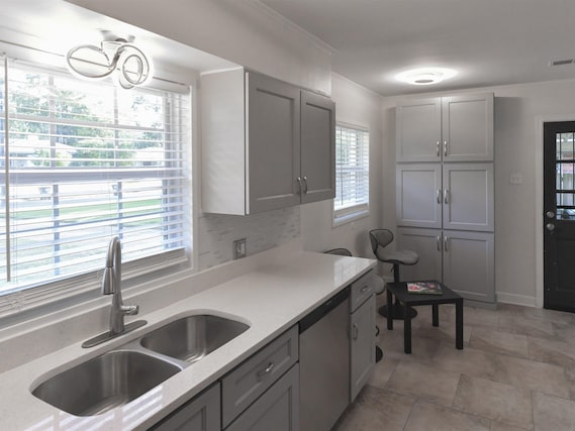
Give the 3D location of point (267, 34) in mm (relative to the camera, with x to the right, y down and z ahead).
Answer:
(-116, -1047, 2381)

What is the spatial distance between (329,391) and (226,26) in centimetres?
196

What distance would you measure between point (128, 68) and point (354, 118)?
285 centimetres

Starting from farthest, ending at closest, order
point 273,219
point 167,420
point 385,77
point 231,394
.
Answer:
point 385,77 > point 273,219 > point 231,394 > point 167,420

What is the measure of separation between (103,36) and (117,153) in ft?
1.56

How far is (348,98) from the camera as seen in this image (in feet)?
13.4

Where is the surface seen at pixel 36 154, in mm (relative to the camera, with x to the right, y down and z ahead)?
(-916, -222, 1529)

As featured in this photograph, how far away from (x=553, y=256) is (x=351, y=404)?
3.00 meters

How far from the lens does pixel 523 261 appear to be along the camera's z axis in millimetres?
4397

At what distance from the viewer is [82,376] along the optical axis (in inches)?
58.5

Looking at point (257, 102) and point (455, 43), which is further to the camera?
point (455, 43)

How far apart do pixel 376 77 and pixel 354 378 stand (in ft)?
9.17

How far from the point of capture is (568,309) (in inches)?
165

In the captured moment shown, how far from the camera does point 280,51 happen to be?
99.2 inches

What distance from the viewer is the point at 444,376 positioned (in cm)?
294

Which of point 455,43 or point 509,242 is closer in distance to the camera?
point 455,43

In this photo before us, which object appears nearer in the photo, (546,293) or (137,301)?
(137,301)

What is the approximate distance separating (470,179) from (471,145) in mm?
348

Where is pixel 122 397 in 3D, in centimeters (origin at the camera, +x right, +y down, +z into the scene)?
(-62, 68, 156)

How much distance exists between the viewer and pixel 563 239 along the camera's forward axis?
13.7 feet

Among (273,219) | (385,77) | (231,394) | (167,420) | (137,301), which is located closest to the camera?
(167,420)

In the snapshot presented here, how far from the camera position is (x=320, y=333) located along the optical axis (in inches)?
81.4

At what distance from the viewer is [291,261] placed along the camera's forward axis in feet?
9.45
